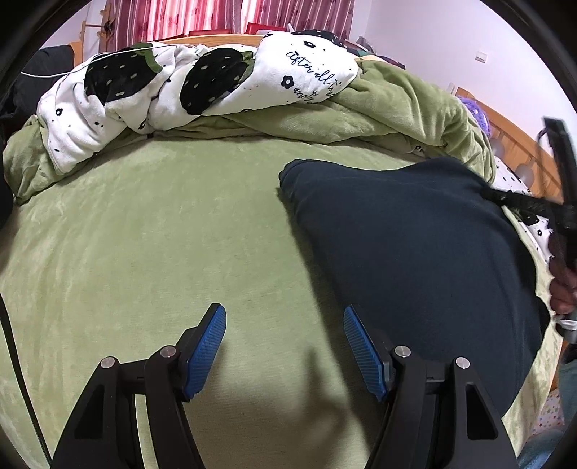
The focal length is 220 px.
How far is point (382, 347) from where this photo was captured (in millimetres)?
76

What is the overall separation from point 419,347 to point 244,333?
128mm

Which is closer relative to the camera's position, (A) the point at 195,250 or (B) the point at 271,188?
(A) the point at 195,250

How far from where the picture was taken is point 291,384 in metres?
0.145

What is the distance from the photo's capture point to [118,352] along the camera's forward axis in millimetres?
131

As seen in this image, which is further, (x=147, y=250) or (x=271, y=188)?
(x=271, y=188)

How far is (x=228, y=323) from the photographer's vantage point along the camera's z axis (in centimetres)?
17.0

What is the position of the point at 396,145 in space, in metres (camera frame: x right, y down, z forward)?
(0.298, -0.283, 0.492)

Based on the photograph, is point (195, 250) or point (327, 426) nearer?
point (327, 426)

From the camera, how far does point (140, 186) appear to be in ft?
0.878

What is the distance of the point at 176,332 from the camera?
15.7cm

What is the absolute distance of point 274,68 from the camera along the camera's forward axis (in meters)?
0.285

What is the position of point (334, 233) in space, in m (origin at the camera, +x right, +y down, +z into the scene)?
(0.041, -0.015, 0.183)

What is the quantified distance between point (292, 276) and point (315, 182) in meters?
0.098

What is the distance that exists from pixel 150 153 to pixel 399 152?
60.2 cm

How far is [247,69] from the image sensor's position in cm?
28.5

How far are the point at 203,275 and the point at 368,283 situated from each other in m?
0.142
